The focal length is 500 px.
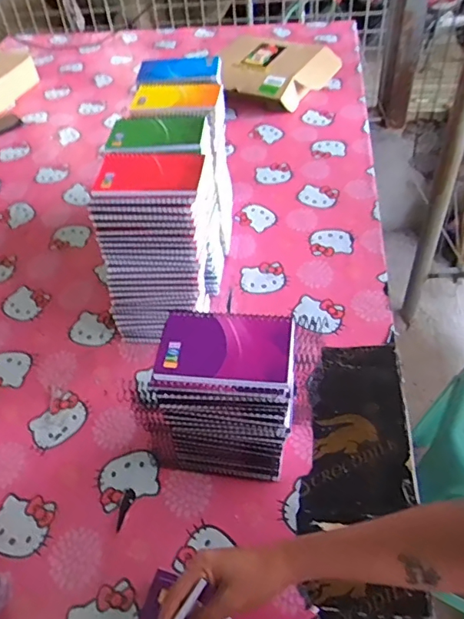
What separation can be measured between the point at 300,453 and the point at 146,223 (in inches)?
14.32

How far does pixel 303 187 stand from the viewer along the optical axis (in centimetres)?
108.3

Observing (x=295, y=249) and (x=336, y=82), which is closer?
(x=295, y=249)

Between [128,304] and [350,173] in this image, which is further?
[350,173]

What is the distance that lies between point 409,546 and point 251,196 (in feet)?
2.53

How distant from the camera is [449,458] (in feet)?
3.20

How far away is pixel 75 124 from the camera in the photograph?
133.5 cm

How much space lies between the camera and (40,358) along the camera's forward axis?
805 millimetres

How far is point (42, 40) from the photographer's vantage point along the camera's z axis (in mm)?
1760

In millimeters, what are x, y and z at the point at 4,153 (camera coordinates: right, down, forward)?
(-581, -399, 1263)

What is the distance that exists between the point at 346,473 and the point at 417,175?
6.162ft

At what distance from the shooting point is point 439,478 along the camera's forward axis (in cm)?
98.3

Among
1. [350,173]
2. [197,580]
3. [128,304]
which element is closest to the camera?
[197,580]

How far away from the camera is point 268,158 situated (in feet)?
3.79

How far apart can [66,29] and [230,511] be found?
1902 mm

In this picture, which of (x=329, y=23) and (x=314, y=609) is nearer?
(x=314, y=609)

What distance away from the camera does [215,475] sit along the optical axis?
0.65 meters

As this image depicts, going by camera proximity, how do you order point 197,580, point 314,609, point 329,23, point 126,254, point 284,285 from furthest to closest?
point 329,23, point 284,285, point 126,254, point 314,609, point 197,580

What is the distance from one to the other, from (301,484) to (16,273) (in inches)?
26.11

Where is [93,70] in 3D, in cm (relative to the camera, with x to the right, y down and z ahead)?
(-45.6, -78.7, 163.0)

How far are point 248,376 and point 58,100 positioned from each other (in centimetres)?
131.5

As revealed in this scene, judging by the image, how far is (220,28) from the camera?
1.73 meters

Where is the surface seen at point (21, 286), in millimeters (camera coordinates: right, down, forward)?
(-393, -42, 923)
